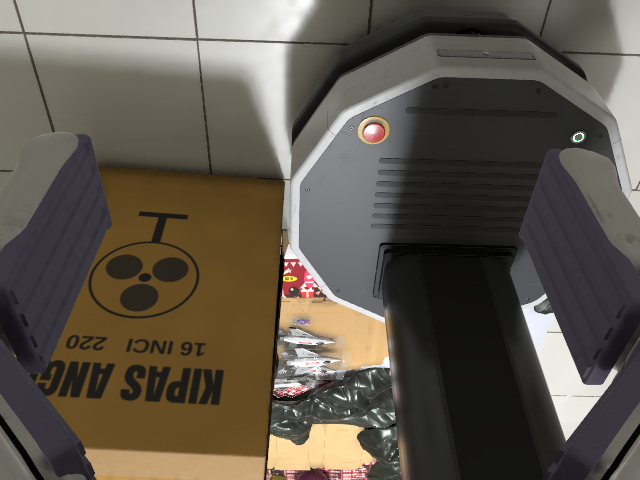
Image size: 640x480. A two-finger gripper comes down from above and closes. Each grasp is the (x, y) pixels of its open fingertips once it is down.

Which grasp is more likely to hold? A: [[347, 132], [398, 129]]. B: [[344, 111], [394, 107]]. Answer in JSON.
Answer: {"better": "A", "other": "misses"}

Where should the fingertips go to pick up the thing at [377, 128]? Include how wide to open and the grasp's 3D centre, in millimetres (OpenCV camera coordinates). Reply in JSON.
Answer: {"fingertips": [[353, 134], [392, 129]], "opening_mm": 57, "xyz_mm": [78, -159, 885]}

